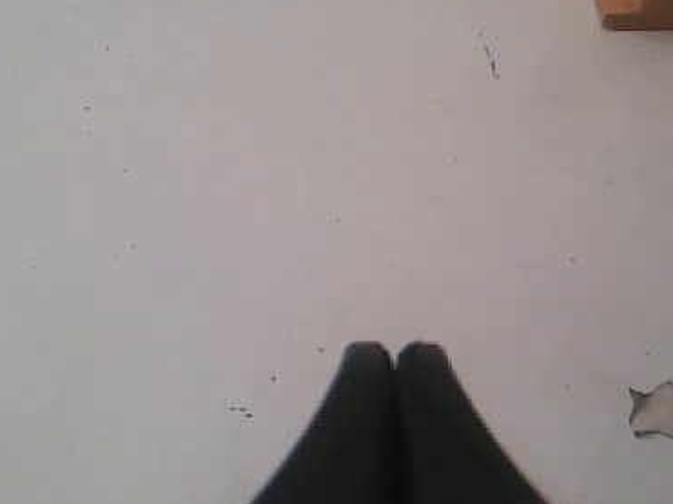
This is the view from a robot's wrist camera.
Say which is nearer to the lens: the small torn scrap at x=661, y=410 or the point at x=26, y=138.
small torn scrap at x=661, y=410

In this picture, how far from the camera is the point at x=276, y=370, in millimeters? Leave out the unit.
330

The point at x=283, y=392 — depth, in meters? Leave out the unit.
0.323

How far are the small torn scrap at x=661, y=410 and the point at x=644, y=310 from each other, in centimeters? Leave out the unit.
4.2

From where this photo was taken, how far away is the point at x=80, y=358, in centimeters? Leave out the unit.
34.7

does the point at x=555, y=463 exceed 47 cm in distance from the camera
no

